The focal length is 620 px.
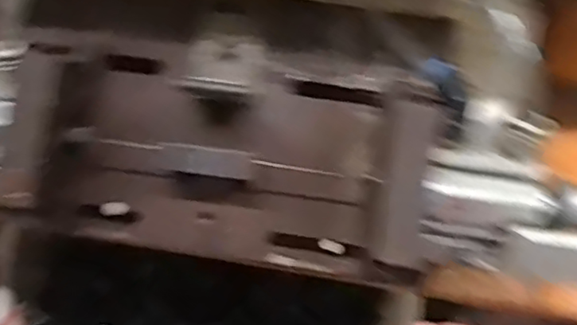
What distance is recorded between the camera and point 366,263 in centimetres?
34.6

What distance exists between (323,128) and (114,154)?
0.379ft

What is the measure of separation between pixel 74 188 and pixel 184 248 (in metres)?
0.068

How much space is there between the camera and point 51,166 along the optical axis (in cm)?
32.1

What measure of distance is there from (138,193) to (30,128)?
85 millimetres

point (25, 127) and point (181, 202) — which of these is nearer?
point (25, 127)

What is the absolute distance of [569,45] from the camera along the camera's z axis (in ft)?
1.308

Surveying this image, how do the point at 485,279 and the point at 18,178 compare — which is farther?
the point at 485,279

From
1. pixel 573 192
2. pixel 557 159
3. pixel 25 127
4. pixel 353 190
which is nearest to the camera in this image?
pixel 25 127

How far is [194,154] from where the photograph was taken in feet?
1.045

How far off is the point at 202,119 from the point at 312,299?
0.227 meters

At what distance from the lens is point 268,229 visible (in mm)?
347

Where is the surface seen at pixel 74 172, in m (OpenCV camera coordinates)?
(-0.116, 0.005, 0.334)

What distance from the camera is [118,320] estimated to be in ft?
1.644

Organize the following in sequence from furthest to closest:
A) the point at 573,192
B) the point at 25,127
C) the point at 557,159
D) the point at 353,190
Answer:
the point at 557,159 > the point at 353,190 > the point at 573,192 > the point at 25,127

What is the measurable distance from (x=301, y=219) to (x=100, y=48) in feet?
0.473

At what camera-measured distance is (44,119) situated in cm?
27.6

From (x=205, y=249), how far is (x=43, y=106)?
123 millimetres

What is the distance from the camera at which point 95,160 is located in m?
0.337

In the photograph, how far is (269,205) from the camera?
34.7cm

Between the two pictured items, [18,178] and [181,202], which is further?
[181,202]

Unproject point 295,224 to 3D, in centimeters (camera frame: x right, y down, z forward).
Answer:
(0.4, 3.3, 34.6)

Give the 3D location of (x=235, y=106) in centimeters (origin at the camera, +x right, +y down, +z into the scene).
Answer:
(-3.0, -3.1, 34.4)
